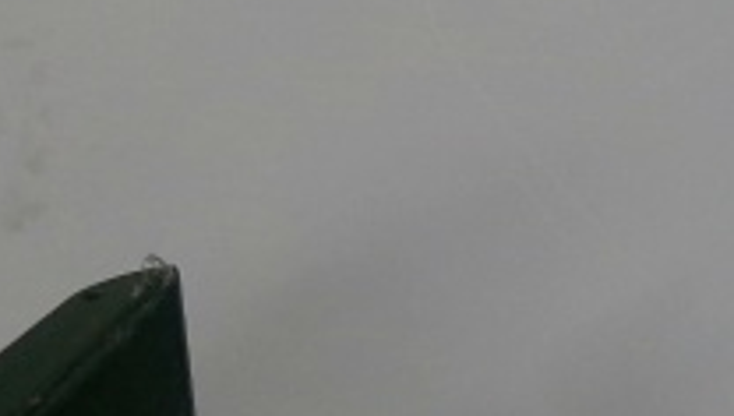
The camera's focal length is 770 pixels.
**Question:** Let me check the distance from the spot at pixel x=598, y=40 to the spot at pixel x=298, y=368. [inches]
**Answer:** 5.5 inches.

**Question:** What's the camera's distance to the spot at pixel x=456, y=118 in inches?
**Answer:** 9.0 inches.

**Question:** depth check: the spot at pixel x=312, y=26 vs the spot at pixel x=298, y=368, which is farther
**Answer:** The spot at pixel x=312, y=26.

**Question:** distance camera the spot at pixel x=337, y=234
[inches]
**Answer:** 8.2 inches.

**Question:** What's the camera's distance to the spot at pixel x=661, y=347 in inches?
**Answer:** 6.6 inches.

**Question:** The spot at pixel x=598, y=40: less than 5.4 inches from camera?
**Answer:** No.

